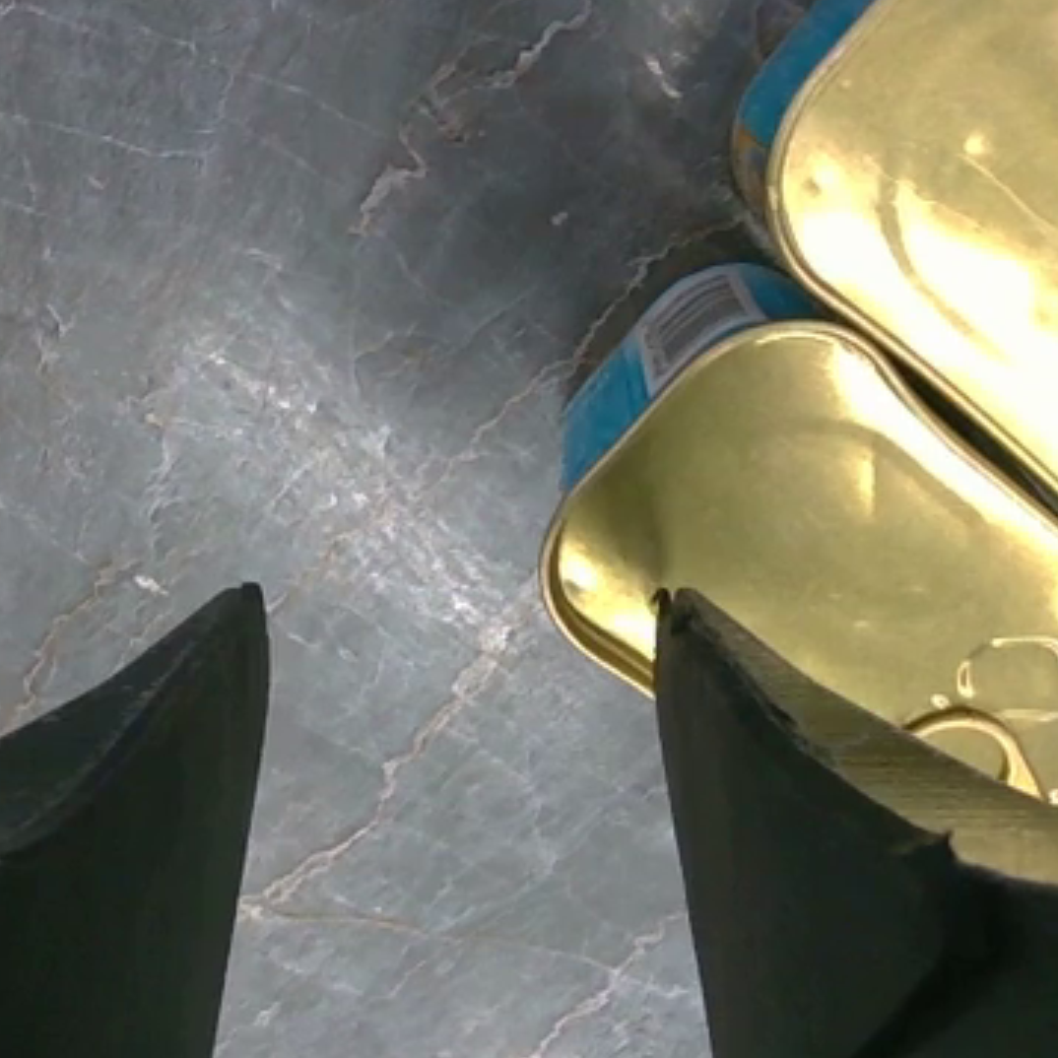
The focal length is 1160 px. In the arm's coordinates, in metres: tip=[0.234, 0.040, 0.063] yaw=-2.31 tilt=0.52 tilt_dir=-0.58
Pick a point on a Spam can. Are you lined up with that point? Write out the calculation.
Spam can: pixel (758, 465)
Going straight down, the gripper lands at: (490, 474)
Gap right in the picture ≈ 0.038 m
Gap up in the picture ≈ 0.021 m
Picture right, in the arm's axes = (cos(yaw), sin(yaw)) = (cos(-2.31), sin(-2.31)) = (-0.674, -0.739)
Picture up, in the arm's axes = (-sin(yaw), cos(yaw)) = (0.739, -0.674)
Move = gap right × picture right + gap up × picture up = 0.038 × (-0.674, -0.739) + 0.021 × (0.739, -0.674) = (-0.010, -0.042) m
Goal = tip + move = (0.234, 0.040) + (-0.010, -0.042) = (0.224, -0.002) m
Distance to move = √((-0.010)² + (-0.042)²) = 0.043 m
Lined up (within 0.02 m)? 0.043 ≥ 0.02, so no
